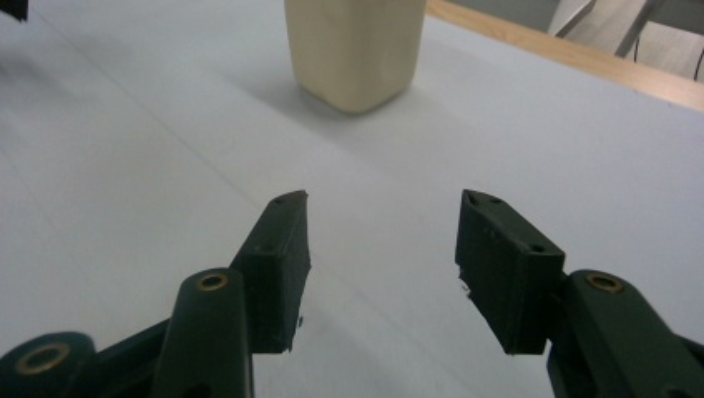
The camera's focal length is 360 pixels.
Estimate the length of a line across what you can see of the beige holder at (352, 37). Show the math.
Actual size ≈ 9.5 cm
Edge pixels: (291, 56), (417, 56)
Apparent size = 417 - 291 = 126 px
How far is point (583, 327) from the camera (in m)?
0.061
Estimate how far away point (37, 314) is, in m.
0.174
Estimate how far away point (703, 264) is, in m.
0.194
